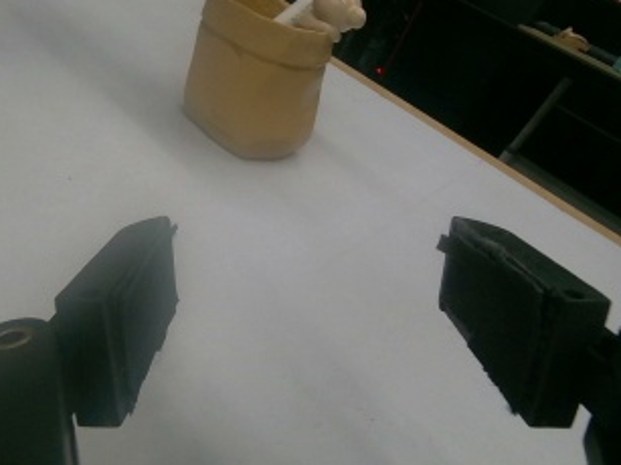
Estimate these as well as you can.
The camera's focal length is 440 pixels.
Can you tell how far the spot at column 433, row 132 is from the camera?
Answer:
17.2 inches
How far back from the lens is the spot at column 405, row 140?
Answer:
15.3 inches
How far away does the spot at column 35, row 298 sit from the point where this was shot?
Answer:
5.4 inches
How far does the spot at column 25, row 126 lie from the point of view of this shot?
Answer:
8.0 inches
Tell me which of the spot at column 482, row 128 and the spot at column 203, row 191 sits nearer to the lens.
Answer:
the spot at column 203, row 191
